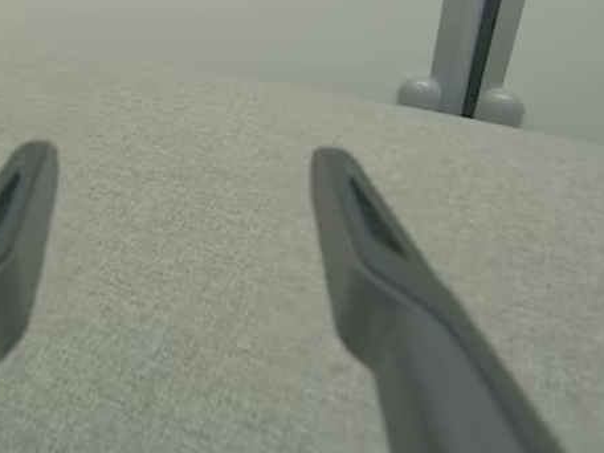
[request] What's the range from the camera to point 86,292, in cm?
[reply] 21.8 centimeters
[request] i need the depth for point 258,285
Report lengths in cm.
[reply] 22.7 centimeters
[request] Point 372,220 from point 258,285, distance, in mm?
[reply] 138 millimeters
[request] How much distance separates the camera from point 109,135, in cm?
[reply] 30.1 centimeters
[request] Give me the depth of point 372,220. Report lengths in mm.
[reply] 93 millimeters
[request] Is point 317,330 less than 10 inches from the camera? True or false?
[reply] true
